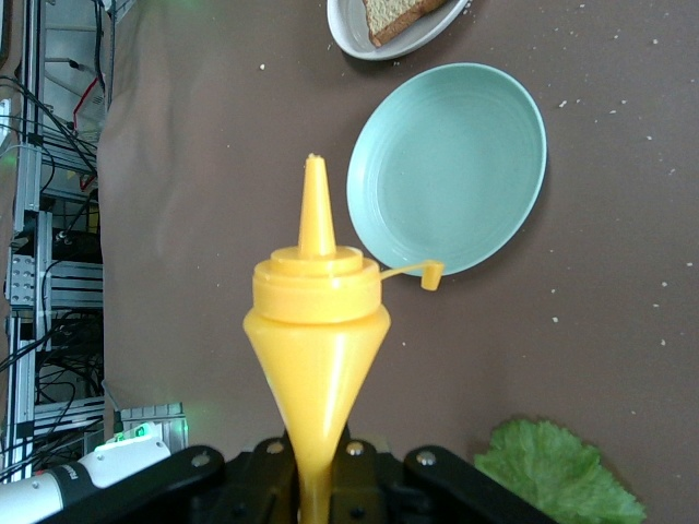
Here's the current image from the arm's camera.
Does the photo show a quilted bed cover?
No.

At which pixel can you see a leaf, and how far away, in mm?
(557, 484), 316 mm

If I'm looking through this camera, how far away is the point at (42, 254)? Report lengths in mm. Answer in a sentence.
Looking through the camera, the point at (42, 254) is about 1347 mm away.

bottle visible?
Yes.

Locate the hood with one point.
The camera can't see the hood from here.

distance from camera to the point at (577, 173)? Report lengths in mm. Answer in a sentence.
Measured from the camera, the point at (577, 173) is 338 mm away.

